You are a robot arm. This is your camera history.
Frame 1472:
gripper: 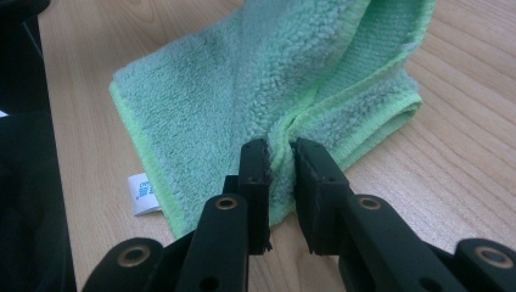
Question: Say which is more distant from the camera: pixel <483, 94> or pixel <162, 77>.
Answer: Pixel <162, 77>.

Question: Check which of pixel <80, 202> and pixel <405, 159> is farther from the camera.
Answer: Pixel <80, 202>.

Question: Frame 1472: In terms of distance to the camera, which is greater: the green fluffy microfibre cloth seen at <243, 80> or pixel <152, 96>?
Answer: Pixel <152, 96>.

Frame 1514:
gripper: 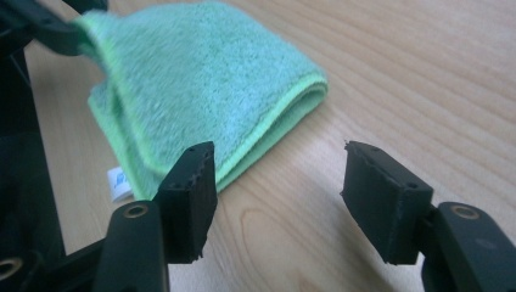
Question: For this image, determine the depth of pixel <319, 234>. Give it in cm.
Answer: 12.1 cm.

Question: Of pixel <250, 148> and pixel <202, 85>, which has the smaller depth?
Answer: Pixel <250, 148>.

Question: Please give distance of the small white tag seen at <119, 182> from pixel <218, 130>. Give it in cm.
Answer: 7.4 cm.

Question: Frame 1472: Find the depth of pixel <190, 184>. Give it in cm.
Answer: 11.2 cm.

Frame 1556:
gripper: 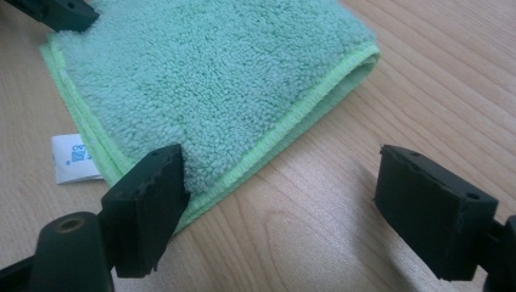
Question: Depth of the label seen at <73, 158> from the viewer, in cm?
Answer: 10.2 cm.

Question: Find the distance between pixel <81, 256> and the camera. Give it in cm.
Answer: 5.0 cm.

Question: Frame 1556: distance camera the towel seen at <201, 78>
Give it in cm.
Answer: 9.8 cm.

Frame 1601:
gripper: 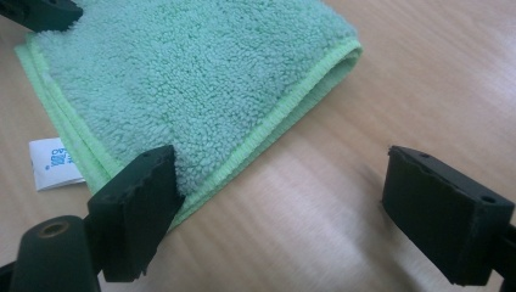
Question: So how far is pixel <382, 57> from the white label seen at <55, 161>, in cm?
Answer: 15.7 cm.

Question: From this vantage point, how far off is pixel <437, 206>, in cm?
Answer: 6.6 cm.

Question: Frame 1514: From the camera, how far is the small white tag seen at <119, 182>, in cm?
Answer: 16.0 cm.

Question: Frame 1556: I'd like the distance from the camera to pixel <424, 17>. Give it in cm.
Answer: 14.5 cm.

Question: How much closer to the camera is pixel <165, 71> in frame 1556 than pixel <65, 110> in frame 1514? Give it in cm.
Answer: 12.6 cm.

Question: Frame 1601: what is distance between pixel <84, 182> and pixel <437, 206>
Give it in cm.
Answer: 11.3 cm.

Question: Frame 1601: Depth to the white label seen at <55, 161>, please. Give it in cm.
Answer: 10.6 cm.

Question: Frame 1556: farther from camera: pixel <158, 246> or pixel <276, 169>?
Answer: Pixel <276, 169>.

